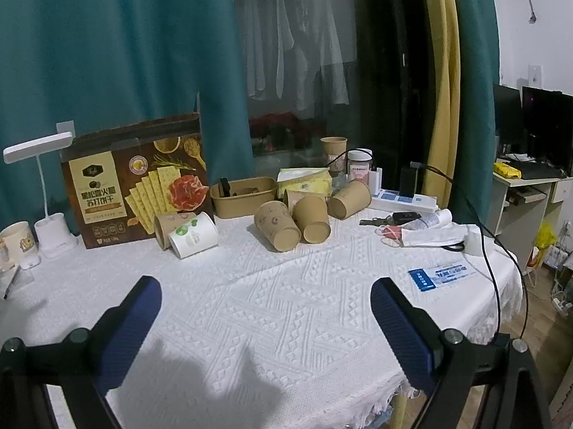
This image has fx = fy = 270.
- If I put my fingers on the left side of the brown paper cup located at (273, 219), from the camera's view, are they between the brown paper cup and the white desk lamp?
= yes
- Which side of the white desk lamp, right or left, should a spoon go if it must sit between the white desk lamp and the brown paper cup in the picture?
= right
